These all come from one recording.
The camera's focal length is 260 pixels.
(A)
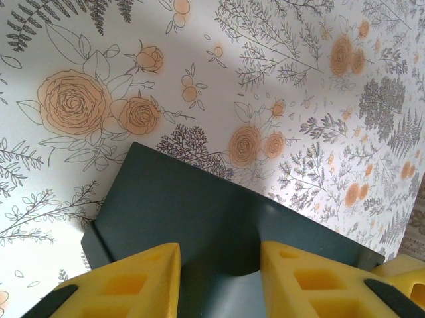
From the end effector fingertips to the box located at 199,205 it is 2 cm.
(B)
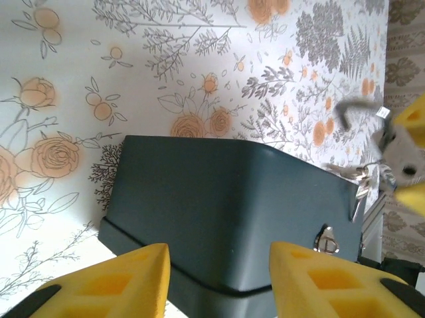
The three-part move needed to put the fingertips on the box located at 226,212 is 0 cm to the right, 1 cm up and 2 cm forward.
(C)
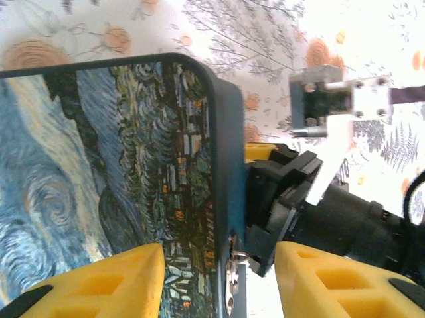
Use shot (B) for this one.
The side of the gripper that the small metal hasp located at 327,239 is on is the right.
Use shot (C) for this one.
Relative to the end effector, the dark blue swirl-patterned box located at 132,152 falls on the left.
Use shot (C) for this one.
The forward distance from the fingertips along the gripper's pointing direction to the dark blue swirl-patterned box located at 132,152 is 3 cm.
